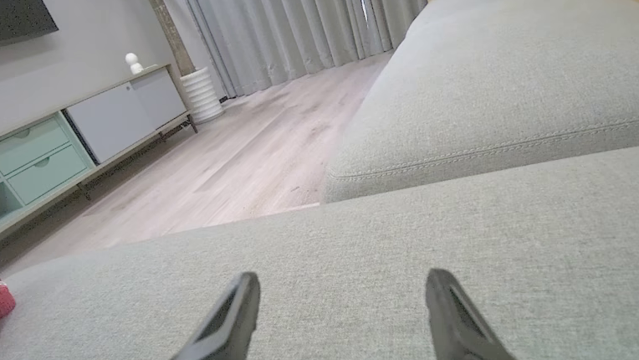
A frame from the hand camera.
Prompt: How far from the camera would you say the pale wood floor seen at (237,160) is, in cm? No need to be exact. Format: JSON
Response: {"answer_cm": 207}

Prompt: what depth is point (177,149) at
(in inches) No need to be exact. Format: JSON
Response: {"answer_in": 112}

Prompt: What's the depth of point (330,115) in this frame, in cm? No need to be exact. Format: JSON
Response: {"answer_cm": 226}

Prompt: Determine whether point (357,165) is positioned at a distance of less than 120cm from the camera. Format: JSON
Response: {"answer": true}

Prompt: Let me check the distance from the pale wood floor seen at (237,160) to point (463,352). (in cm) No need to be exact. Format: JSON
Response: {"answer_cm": 204}

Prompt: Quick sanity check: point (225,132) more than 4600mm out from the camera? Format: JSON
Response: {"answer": false}

